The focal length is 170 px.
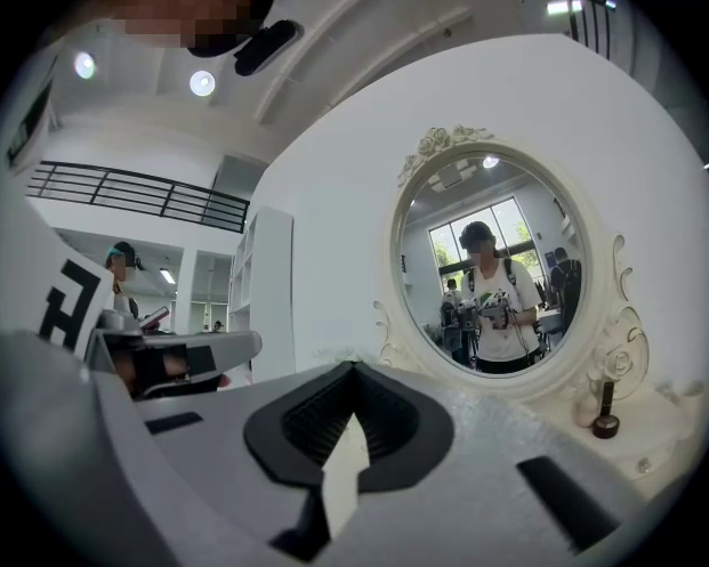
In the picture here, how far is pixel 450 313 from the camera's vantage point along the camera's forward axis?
1.246ft

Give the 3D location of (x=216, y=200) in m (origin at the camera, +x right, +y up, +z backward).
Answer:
(-2.733, 1.625, -2.634)

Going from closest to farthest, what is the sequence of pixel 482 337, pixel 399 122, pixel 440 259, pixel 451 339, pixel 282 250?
pixel 482 337
pixel 451 339
pixel 440 259
pixel 399 122
pixel 282 250

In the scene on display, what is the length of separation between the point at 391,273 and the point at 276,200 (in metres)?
1.61

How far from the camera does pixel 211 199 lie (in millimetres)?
2559

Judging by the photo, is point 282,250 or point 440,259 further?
point 282,250

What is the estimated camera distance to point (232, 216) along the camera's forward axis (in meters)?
2.79

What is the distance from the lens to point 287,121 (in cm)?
334.2

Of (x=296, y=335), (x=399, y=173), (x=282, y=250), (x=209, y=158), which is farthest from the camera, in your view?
(x=209, y=158)

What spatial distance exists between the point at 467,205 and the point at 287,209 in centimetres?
128.8

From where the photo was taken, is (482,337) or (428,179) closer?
(482,337)

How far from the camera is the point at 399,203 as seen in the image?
1.564 ft

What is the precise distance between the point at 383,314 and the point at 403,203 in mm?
337

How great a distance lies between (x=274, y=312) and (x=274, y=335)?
13.7 cm

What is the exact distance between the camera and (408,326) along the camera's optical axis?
429 millimetres

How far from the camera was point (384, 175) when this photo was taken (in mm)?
561

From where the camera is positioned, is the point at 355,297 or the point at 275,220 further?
the point at 275,220

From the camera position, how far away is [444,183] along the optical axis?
16.24 inches

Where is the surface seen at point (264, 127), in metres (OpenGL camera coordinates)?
(-2.492, 4.290, -3.365)

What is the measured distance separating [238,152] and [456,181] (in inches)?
194.12

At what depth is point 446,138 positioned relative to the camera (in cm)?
34.8

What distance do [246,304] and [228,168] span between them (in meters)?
4.40

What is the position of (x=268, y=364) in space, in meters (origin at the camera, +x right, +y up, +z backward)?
(-0.467, -0.448, -0.840)
